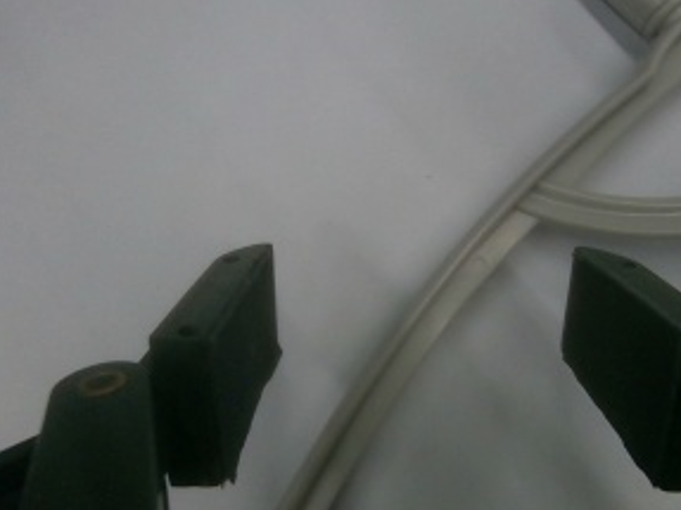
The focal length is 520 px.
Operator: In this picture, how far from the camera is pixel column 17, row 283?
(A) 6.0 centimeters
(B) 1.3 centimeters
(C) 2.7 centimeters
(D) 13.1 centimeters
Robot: (D) 13.1 centimeters
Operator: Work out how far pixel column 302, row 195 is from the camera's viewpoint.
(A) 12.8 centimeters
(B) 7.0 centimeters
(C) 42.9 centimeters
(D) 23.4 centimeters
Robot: (A) 12.8 centimeters
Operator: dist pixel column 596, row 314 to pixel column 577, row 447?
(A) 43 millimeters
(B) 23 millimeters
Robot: (A) 43 millimeters
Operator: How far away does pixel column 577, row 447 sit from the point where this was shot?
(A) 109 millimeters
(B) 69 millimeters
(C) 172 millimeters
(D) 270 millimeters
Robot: (A) 109 millimeters
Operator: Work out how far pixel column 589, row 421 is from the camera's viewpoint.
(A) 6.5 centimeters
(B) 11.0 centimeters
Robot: (B) 11.0 centimeters
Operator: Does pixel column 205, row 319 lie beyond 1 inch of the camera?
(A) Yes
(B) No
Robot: (A) Yes
